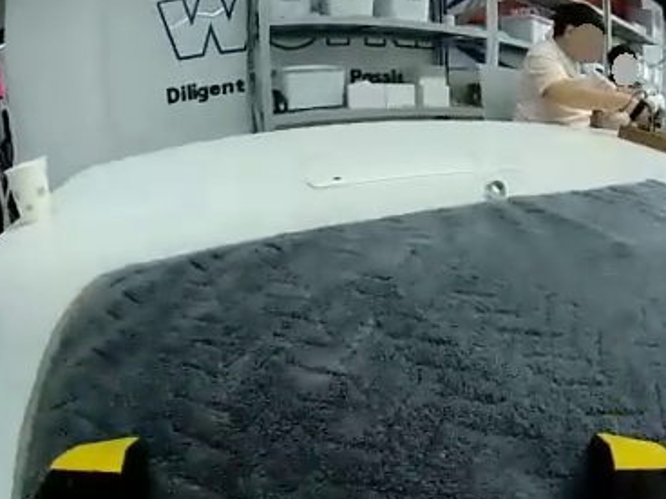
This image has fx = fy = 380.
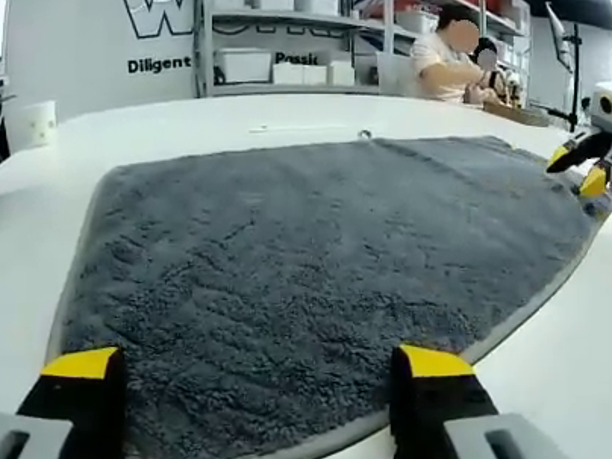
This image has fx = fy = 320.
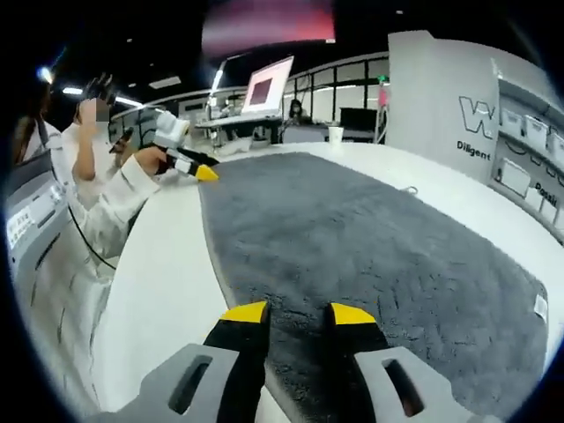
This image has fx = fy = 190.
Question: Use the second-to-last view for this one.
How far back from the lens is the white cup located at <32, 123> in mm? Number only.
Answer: 416

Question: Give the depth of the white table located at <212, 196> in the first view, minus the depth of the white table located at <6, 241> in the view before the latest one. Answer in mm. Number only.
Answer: 239

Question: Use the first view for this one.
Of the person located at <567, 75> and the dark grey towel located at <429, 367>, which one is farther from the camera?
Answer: person

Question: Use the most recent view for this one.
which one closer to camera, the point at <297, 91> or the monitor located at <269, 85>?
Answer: monitor located at <269, 85>

